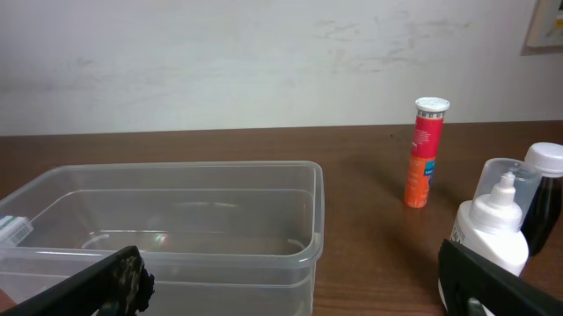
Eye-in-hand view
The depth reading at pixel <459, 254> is 0.079 m.
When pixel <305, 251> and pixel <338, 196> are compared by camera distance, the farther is pixel <338, 196>.
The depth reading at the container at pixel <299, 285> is 0.210 m.
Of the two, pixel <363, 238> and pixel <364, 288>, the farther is pixel <363, 238>.
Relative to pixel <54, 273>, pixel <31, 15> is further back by 0.354 m.
